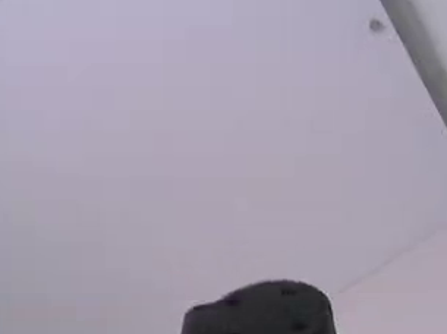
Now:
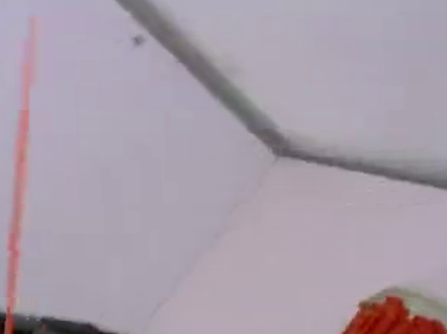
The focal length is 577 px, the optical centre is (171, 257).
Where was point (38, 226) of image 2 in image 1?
[200, 200]
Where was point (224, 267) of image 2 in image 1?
[388, 306]
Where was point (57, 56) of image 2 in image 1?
[281, 21]
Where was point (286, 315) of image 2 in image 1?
out of view
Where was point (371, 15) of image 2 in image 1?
out of view
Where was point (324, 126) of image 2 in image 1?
out of view
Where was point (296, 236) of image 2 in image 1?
out of view
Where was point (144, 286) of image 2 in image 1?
hidden
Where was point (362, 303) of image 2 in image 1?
out of view
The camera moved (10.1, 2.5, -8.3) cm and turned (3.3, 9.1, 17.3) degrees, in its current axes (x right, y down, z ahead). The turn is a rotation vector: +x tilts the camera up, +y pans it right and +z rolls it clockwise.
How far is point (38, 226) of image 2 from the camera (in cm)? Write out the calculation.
Same point in image 1: (200, 200)
Lens distortion: small
Corrected for the turn = (200, 200) rotated by (-3.3, -9.1, -17.3) degrees = (96, 240)
Parallax in x = 96 - 38 = 58 px
Pixels from centre = 96 - 171 = -75 px
Depth = (focal length * move right - pixels from centre * move ahead) / parallax = (577 * 10.1 - (-75) * (-8.3)) / 58 = (5827.7 - 622.5) / 58 = 5205.2 / 58 = 89.7 cm
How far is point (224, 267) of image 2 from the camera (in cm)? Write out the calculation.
Same point in image 1: (388, 306)
Lens distortion: small
Corrected for the turn = (388, 306) rotated by (-3.3, -9.1, -17.3) degrees = (300, 285)
Parallax in x = 300 - 224 = 76 px
Pixels from centre = 300 - 171 = 129 px
Depth = (focal length * move right - pixels from centre * move ahead) / parallax = (577 * 10.1 - 129 * (-8.3)) / 76 = (5827.7 - (-1070.7)) / 76 = 6898.4 / 76 = 90.8 cm
